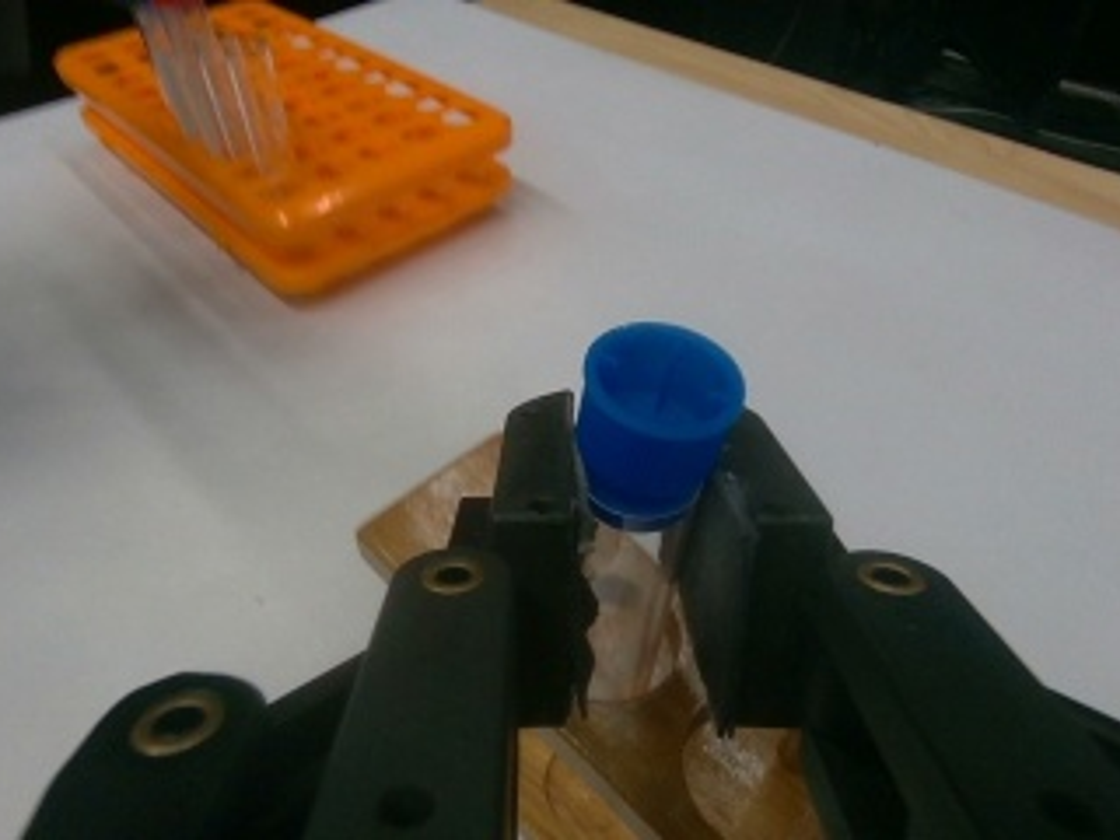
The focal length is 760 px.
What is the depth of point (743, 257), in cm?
33.6
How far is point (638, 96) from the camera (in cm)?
45.7
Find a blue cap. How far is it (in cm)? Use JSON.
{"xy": [663, 379], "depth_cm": 8.3}
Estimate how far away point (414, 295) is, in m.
0.324
